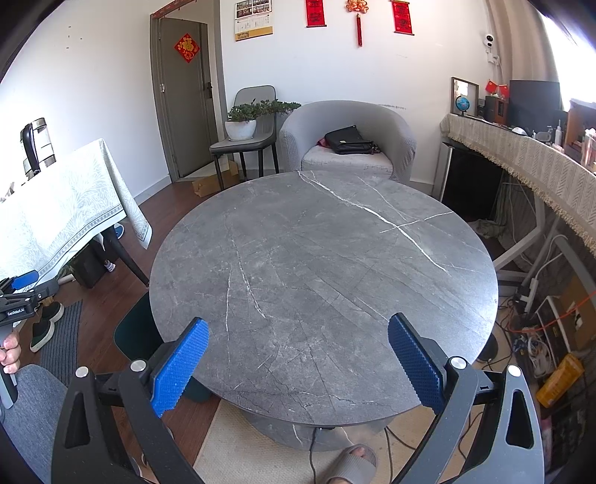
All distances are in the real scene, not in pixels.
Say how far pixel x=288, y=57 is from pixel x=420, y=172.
Just about 1.34 m.
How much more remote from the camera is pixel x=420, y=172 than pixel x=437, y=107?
Pixel x=420, y=172 is 0.35 m farther back.
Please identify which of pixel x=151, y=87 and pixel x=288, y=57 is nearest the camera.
pixel x=288, y=57
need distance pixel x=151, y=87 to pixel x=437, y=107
Approximately 2.59 m.
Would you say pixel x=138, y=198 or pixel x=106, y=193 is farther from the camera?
Pixel x=138, y=198 is the farther one.
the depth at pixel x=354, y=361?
Estimated at 0.16 m.
